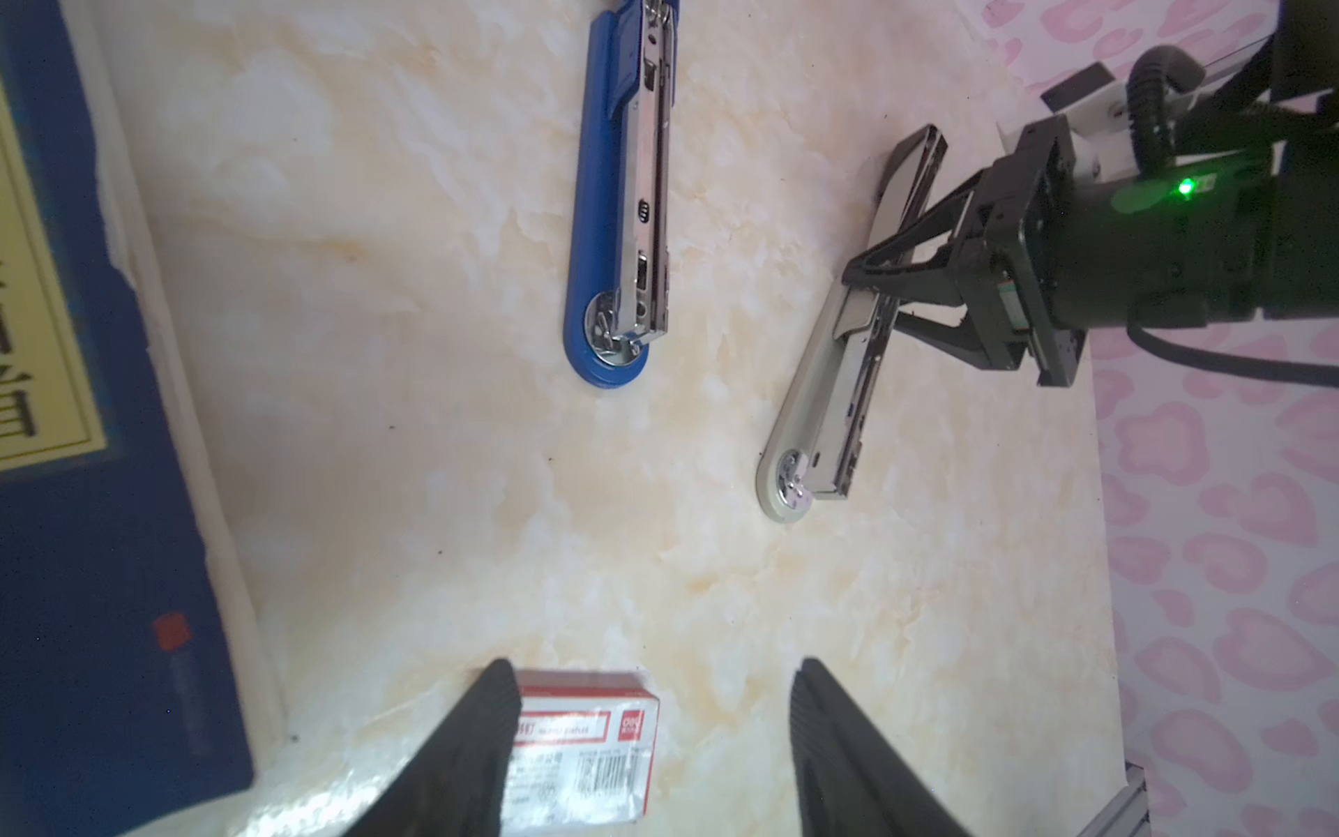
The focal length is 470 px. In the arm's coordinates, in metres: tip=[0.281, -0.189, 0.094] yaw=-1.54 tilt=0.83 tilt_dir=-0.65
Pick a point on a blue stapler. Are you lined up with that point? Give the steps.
Blue stapler: at (616, 182)
Where the gripper would land if lowered straight down: (507, 604)
Offset right in the picture ≈ 0.035 m
Offset up in the picture ≈ 0.155 m
Picture right, in the arm's axes = (cos(yaw), sin(yaw)) = (cos(-1.54), sin(-1.54)) = (0.031, -1.000)
Picture up, in the arm's axes = (-sin(yaw), cos(yaw)) = (1.000, 0.031)
Move = offset right * picture right + offset up * picture up = 0.035 * (0.031, -1.000) + 0.155 * (1.000, 0.031) = (0.156, -0.030) m
Goal = tip + move = (0.281, -0.189) + (0.156, -0.030) = (0.437, -0.219) m
Length of the move = sqrt(0.156^2 + (-0.030)^2) = 0.159 m
Lined up (within 0.02 m)? 0.159 >= 0.02, so no
